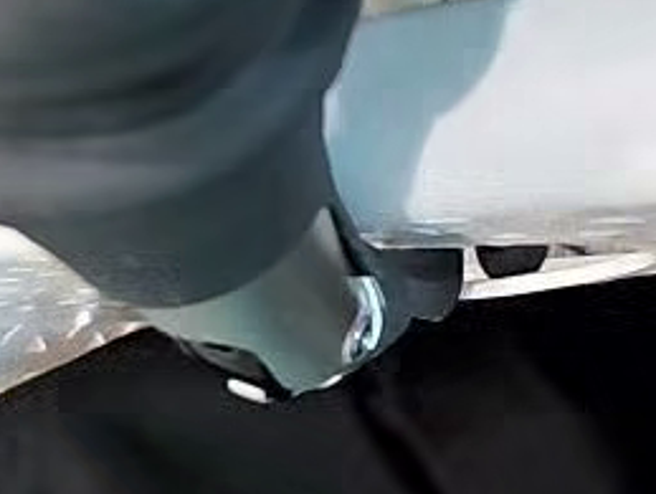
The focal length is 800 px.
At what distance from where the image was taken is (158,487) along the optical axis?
182 mm

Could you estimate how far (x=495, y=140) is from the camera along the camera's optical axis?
7.8 cm

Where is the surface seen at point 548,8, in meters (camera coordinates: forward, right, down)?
(0.072, 0.020, -0.022)

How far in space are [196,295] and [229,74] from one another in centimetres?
2.7

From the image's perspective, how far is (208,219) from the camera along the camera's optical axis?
6.6 centimetres

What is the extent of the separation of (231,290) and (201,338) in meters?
0.010

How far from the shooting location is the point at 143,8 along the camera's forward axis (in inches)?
1.88

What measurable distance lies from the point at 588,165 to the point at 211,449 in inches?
5.07

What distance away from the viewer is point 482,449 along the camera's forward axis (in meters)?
0.166

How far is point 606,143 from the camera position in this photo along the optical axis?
77mm

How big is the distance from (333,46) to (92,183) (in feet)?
0.066

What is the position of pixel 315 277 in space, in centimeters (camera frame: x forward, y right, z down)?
(8.0, -0.1, 0.3)

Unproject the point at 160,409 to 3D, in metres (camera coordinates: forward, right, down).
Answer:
(0.189, -0.037, 0.036)

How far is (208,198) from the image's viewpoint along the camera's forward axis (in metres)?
0.064

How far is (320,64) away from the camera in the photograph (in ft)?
0.201

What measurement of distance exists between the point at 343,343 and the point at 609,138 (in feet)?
0.120

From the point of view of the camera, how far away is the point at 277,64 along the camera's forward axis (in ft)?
0.190
